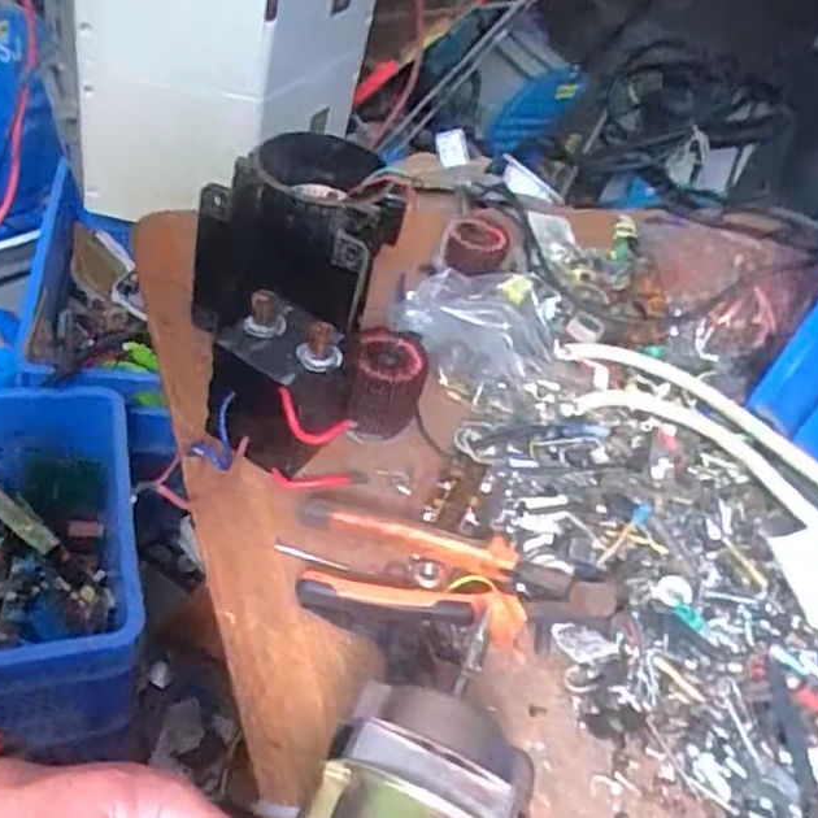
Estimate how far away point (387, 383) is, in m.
0.555
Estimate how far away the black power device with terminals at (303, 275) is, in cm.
57.5
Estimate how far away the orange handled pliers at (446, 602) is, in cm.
49.0
